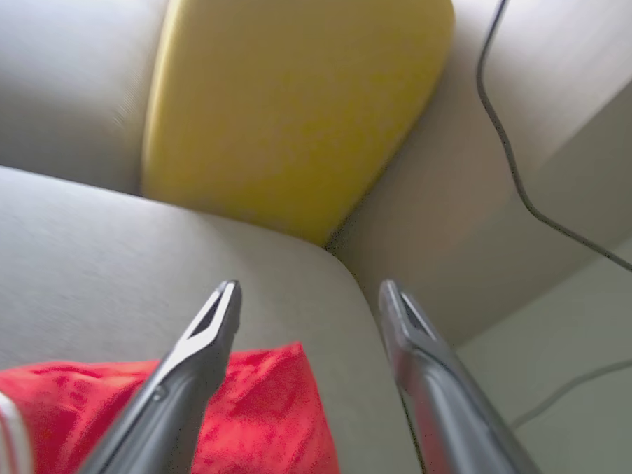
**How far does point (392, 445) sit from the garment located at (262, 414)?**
around 0.152 m

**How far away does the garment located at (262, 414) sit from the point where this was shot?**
around 0.248 m

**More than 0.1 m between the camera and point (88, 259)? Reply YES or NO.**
YES

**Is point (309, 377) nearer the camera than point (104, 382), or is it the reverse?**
point (104, 382)

